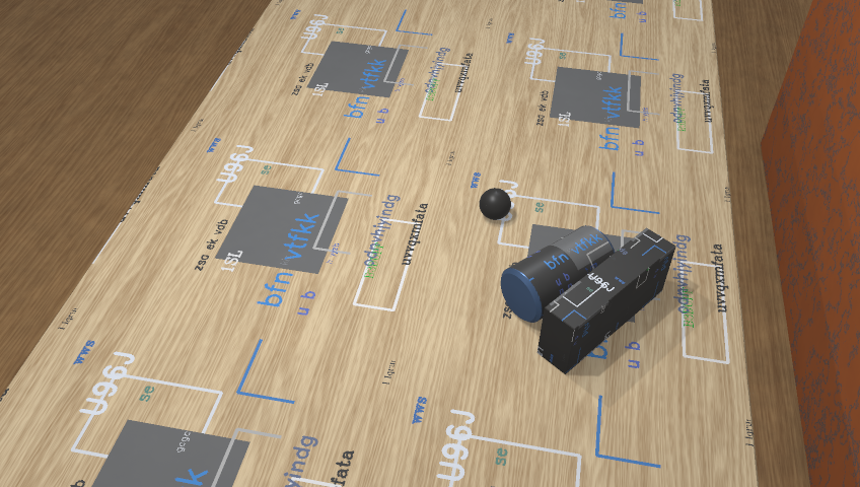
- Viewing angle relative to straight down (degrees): 45°
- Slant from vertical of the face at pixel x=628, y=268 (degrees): 90°
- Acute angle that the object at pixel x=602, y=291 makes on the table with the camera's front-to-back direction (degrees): 46°
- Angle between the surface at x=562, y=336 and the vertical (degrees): 0°
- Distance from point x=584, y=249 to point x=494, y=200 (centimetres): 14.7 cm
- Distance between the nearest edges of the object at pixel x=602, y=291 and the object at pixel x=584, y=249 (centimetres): 0.4 cm
